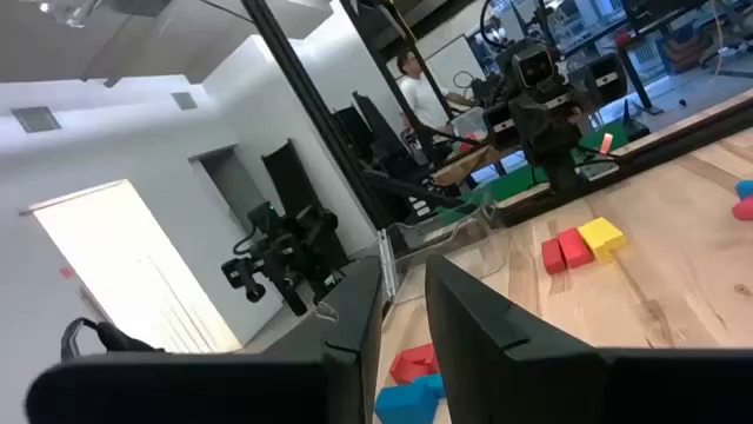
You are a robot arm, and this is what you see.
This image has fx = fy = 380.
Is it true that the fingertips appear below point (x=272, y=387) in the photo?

no

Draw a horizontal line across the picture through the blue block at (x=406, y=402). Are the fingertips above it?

yes

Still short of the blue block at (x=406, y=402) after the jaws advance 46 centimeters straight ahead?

no

